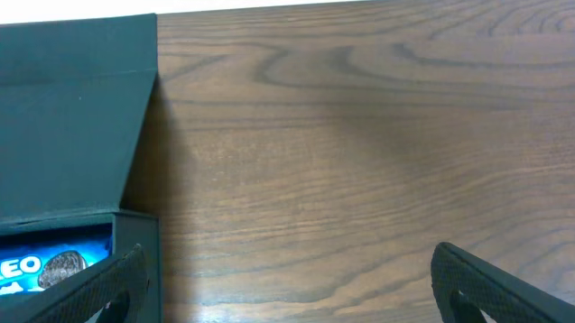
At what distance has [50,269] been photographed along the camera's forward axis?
0.780 ft

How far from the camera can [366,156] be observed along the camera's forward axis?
0.316 m

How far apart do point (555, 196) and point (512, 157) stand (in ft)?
0.188

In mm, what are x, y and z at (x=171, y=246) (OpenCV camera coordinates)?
(-116, 85, 290)

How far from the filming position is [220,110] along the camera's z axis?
1.065 feet

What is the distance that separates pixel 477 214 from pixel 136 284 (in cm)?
32.6

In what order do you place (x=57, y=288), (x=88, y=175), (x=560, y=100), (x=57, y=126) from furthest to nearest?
(x=560, y=100) > (x=57, y=126) > (x=88, y=175) > (x=57, y=288)

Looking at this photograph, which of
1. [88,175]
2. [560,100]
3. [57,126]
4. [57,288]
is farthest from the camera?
[560,100]

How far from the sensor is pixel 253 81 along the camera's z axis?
333 millimetres

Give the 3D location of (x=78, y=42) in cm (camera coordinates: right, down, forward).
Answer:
(-24.6, -14.0, 33.9)

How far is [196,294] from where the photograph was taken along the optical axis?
280mm

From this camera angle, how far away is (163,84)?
13.00 inches

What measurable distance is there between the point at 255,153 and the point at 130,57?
0.188 metres

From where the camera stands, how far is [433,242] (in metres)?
0.297

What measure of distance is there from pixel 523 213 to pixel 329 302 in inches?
8.80

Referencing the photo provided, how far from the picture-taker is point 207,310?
0.911ft

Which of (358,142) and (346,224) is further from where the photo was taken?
(358,142)

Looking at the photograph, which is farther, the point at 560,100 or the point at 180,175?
the point at 560,100

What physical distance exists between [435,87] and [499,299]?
0.319 m

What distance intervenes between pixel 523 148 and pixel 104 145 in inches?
16.93

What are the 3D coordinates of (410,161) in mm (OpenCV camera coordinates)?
(132, -1, 316)

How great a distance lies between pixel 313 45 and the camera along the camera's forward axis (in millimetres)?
346

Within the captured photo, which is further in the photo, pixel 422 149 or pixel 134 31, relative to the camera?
pixel 134 31
